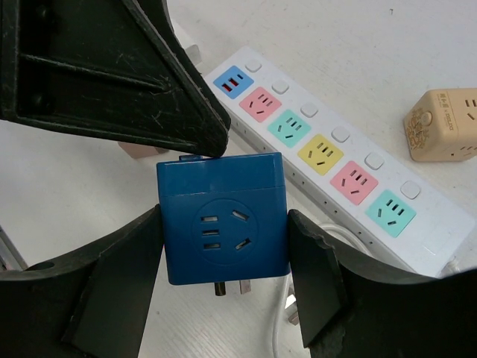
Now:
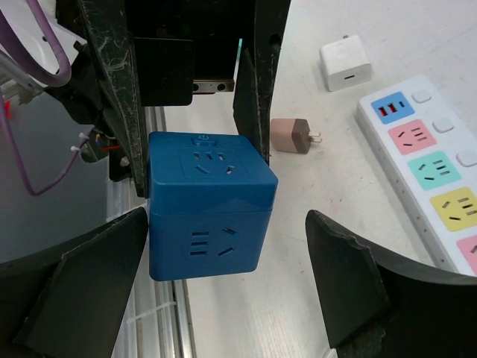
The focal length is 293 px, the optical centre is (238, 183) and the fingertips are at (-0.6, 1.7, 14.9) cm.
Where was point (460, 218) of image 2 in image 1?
[324, 161]
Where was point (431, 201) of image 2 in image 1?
[299, 155]
